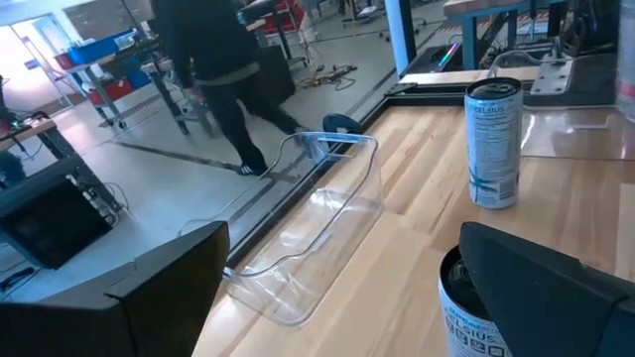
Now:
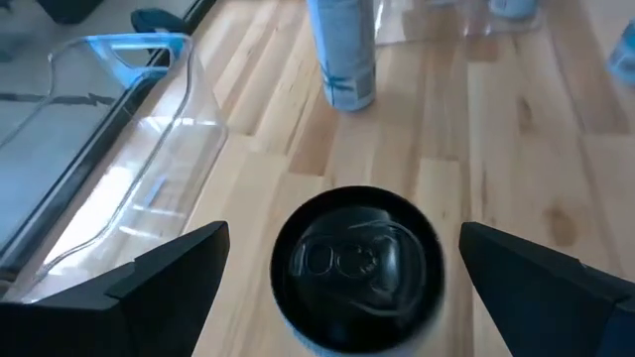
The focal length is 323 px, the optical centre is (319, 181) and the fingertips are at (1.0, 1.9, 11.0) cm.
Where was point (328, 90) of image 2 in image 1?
[473, 189]
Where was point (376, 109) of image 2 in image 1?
[516, 211]
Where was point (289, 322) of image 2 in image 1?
[448, 299]
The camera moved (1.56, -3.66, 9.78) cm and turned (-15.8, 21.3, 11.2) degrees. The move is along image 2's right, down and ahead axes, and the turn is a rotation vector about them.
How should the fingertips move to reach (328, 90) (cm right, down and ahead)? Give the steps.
Match in image 1: (473, 189)
Lens distortion: small
With the camera's turn undone = (473, 189) rotated by (15.8, -21.3, -11.2) degrees = (336, 84)
Parallax in x = 336 - 328 = 8 px, too small to triangulate
Estimated depth: about 33.7 cm
Right of the camera = (x - centre x) * depth / focal length = (328 - 319) * 33.7 / 323 = 0.9 cm
Down from the camera = (y - centre y) * depth / focal length = (90 - 181) * 33.7 / 323 = -9.5 cm
Offset = (right, down, depth) - fingertips = (0.9, -9.5, 33.7) - (1.0, 1.9, 11.0) = (-0.1, -11.4, 22.7) cm
Would closing now pinch that exact spot? no
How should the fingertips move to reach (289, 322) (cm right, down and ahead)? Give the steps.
Match in image 1: (448, 299)
Lens distortion: small
With the camera's turn undone = (448, 299) rotated by (15.8, -21.3, -11.2) degrees = (328, 187)
Parallax in y = 187 - 322 = -135 px
Pixels from centre = 187 - 181 = 6 px
Depth = (focal length * move down - pixels from centre * move ahead) / parallax = (323 * (-3.66) - 6 * 9.78) / (-135) = (-1182.18 - 58.68) / (-135) = -1240.86 / (-135) = 9.2 cm
Right of the camera = (x - centre x) * depth / focal length = (289 - 319) * 9.2 / 323 = -0.9 cm
Down from the camera = (y - centre y) * depth / focal length = (322 - 181) * 9.2 / 323 = 4.0 cm
Offset = (right, down, depth) - fingertips = (-0.9, 4.0, 9.2) - (1.0, 1.9, 11.0) = (-1.9, 2.1, -1.8) cm
Would closing now pinch that exact spot? maybe
